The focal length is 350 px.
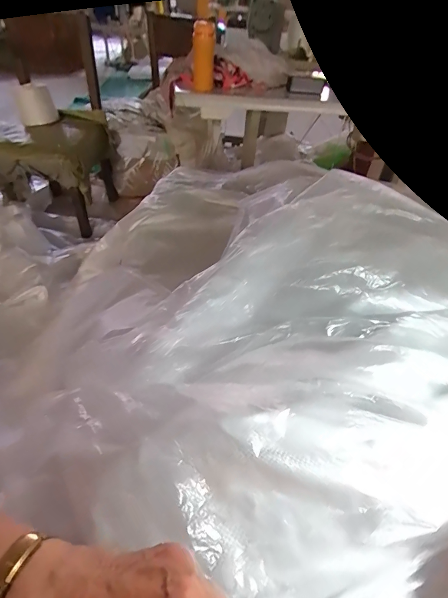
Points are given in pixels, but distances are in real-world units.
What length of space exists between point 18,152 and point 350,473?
61.00 inches

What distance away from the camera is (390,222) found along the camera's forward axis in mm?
525

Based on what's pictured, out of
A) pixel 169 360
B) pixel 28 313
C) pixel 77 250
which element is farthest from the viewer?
pixel 77 250

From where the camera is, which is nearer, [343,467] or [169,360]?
[343,467]

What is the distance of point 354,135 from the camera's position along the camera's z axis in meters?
1.626

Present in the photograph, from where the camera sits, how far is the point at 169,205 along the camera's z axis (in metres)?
1.078

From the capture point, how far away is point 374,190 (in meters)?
0.598

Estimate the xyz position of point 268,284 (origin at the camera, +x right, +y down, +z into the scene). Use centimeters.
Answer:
(5.7, -1.9, 44.7)

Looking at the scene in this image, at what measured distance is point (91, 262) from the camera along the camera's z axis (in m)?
1.157

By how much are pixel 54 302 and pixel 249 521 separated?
44.75 inches

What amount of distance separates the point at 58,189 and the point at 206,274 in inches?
62.55

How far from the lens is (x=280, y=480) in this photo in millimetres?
253

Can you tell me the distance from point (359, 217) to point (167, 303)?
1.027ft

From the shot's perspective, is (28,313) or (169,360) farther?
(28,313)

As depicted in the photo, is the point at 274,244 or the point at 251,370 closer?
the point at 251,370

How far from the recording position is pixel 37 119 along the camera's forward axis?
1582 mm

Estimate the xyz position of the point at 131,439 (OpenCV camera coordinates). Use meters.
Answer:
(-0.074, 0.113, 0.280)

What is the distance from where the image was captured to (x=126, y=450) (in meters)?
0.278

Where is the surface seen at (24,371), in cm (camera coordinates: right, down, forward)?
(-56.9, 20.6, 99.0)

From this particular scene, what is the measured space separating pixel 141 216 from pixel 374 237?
0.719 m

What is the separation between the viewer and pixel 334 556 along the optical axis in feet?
0.802

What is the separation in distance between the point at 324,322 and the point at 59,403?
11.78 inches

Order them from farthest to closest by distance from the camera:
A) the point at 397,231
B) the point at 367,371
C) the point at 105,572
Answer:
the point at 397,231 > the point at 367,371 > the point at 105,572
